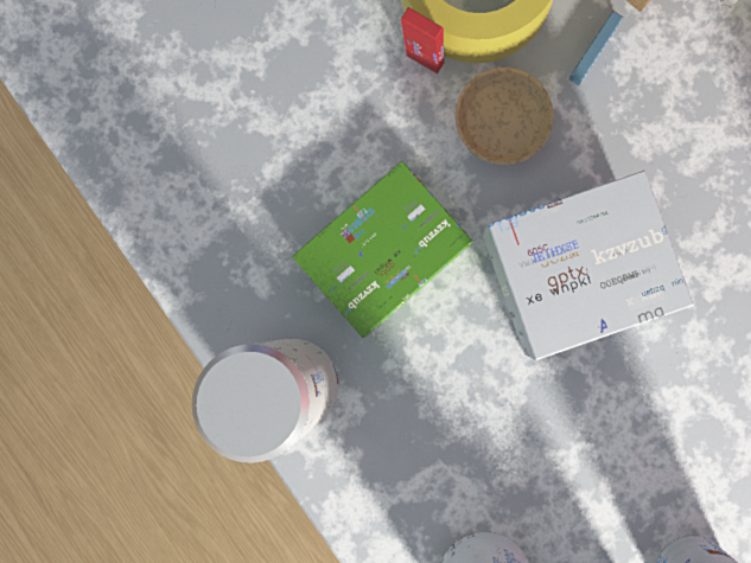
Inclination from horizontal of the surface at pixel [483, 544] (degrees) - 90 deg
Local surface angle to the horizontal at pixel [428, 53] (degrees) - 90 deg
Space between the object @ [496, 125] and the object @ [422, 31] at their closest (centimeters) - 2.3cm
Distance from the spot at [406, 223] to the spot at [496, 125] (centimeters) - 10.0cm
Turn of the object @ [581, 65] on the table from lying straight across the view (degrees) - 56 deg
